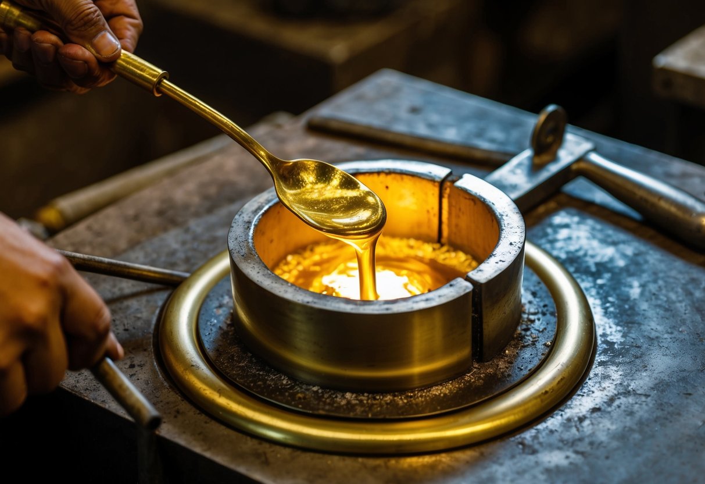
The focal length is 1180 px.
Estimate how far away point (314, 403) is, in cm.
74.7
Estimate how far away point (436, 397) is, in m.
0.748
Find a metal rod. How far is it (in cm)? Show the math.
Location: (125, 269)
Edges: (58, 251), (188, 276)
Span in the image = sqrt((188 - 58)^2 + (276 - 251)^2) = 132 px
Actual span: about 9.5 cm
Depth = focal length * actual span / span in the image = 1180 * 9.5 / 132 = 84.9 cm
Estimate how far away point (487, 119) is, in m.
1.104
